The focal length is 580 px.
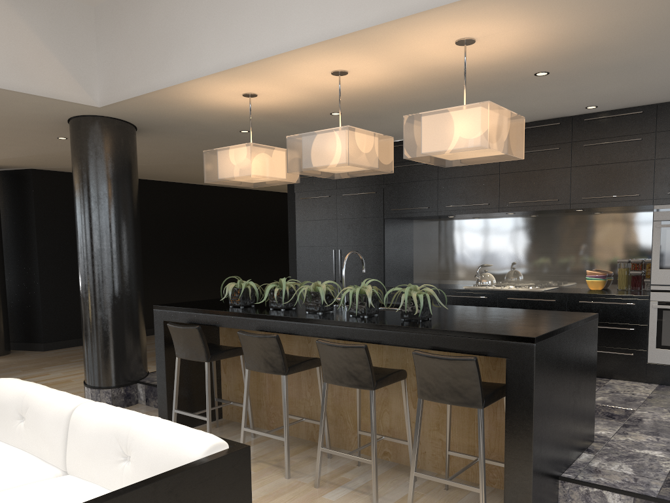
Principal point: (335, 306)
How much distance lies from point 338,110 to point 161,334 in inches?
98.5

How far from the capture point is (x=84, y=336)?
5542mm

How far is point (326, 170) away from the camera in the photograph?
421 cm

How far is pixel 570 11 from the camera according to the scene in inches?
120

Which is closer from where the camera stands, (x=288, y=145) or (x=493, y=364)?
(x=493, y=364)

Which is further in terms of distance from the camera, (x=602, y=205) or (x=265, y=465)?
(x=602, y=205)

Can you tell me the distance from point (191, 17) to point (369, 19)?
62.4 inches

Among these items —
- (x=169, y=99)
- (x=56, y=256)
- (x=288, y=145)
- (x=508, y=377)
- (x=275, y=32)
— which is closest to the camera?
(x=508, y=377)

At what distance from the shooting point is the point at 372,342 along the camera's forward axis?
134 inches

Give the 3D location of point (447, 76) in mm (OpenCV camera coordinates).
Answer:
(818, -1674, 4208)

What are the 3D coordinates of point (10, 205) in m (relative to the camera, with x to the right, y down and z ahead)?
(-4.90, -1.53, 8.70)

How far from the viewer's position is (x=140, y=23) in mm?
4498

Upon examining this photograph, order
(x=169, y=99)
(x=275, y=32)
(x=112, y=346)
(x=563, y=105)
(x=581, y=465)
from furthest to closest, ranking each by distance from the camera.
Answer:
1. (x=112, y=346)
2. (x=563, y=105)
3. (x=169, y=99)
4. (x=275, y=32)
5. (x=581, y=465)

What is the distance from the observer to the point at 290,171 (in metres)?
4.06

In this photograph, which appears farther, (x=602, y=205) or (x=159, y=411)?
(x=602, y=205)

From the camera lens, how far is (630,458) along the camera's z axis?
3.48 meters

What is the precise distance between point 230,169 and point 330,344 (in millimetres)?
1799

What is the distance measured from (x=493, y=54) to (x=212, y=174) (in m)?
2.23

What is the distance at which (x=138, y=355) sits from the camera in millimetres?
5750

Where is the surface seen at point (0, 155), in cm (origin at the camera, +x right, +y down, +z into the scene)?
(-425, -193, 735)

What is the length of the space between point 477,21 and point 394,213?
3.71 metres

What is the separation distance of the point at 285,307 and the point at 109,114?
2631 mm

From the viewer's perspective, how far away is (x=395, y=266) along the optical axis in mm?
7181
